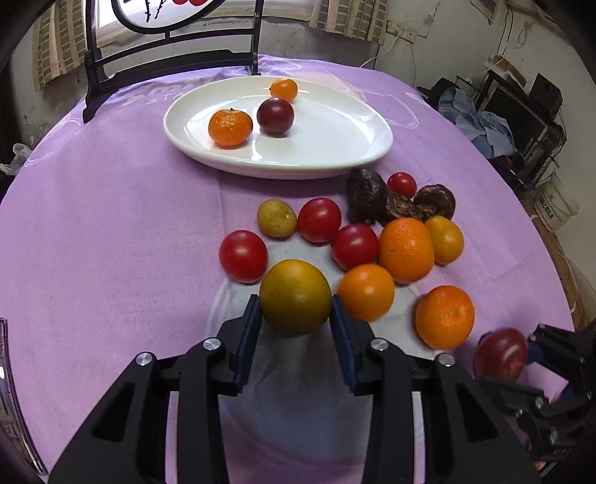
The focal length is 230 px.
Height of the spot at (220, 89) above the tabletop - 2.0 cm
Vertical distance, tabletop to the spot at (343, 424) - 0.0 cm
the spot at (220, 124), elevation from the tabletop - 3.1 cm
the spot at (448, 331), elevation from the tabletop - 2.5 cm
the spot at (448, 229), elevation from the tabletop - 2.8 cm
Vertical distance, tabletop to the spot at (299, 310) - 3.4 cm
